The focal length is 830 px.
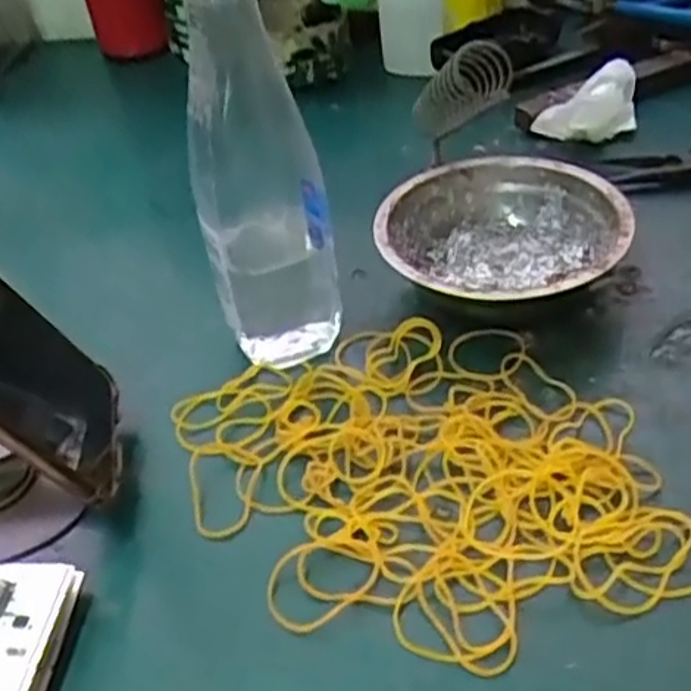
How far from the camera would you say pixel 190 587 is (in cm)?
32.9

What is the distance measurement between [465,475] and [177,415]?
0.14 metres

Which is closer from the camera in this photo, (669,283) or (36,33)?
(669,283)

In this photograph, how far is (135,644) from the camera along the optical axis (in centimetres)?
31.3

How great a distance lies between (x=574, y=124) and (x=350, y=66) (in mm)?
206

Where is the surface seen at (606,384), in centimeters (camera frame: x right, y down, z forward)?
(12.0, 1.8, 37.5)

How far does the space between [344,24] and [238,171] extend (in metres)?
0.30

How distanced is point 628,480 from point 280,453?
14.9 centimetres

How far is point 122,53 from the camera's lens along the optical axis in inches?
27.44

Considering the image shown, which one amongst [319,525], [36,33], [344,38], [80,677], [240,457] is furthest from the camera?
[36,33]

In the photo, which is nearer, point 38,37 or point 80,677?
point 80,677

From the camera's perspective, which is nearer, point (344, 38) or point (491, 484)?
point (491, 484)

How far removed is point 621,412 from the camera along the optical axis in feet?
1.19

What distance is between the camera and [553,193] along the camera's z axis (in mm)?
441

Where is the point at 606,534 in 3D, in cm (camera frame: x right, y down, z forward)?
(9.9, 7.2, 31.0)

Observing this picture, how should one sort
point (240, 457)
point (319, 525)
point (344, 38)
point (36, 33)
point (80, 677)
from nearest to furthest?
point (80, 677), point (319, 525), point (240, 457), point (344, 38), point (36, 33)

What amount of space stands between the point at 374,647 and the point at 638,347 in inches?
7.57

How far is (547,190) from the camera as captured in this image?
443 millimetres

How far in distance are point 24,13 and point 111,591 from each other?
57.5 cm

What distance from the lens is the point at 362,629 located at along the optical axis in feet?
0.98

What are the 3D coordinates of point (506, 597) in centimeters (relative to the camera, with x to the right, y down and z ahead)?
(5.9, 9.3, 30.1)

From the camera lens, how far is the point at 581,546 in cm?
30.8

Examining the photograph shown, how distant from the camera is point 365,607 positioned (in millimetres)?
307
